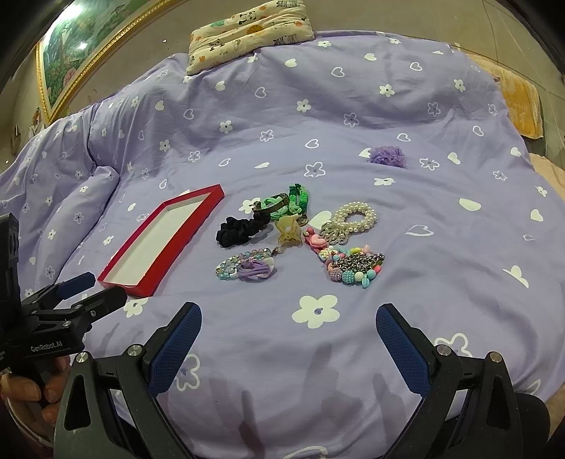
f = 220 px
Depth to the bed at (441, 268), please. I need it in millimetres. Roughly 182mm
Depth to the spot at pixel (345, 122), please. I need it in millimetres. Roughly 516mm
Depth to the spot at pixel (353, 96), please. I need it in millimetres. Roughly 469mm
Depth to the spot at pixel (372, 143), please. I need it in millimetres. Roughly 459mm
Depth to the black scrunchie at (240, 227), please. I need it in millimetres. Roughly 321mm
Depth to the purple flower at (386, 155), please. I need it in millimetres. Roughly 359mm
